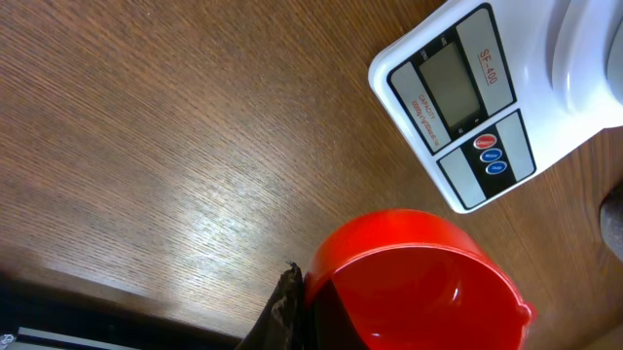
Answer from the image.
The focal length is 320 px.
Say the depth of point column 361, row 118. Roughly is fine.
19 centimeters.
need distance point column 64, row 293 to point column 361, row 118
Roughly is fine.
21 centimeters.
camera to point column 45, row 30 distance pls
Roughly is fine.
12 centimeters.
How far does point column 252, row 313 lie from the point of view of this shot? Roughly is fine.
26 centimeters.
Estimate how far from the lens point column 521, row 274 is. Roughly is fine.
37 centimeters.
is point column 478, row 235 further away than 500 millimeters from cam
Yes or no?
No.
